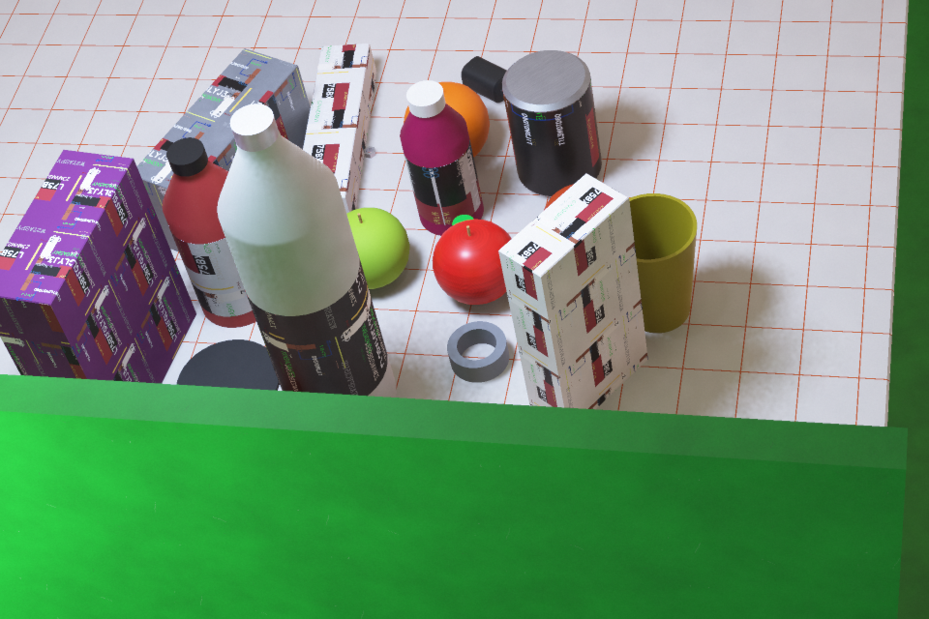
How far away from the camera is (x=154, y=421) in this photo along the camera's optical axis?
0.785m

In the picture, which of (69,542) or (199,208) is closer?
(69,542)

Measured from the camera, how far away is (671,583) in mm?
811

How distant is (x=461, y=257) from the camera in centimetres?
147.3

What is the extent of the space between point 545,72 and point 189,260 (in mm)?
332

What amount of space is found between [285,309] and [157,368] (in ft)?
0.718

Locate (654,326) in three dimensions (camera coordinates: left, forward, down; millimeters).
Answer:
(-151, 1463, 13)

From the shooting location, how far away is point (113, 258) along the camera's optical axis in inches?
55.41

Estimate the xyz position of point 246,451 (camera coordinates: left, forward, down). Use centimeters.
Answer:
(9.4, 79.1, 6.1)

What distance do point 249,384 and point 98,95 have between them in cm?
41.5

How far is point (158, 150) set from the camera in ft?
5.135

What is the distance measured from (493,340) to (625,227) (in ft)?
0.643

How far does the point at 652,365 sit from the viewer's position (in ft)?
4.760

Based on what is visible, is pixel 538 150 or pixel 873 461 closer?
pixel 873 461

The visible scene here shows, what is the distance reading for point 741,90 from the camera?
1.634m

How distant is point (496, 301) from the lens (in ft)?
4.980

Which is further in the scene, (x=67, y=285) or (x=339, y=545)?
(x=67, y=285)
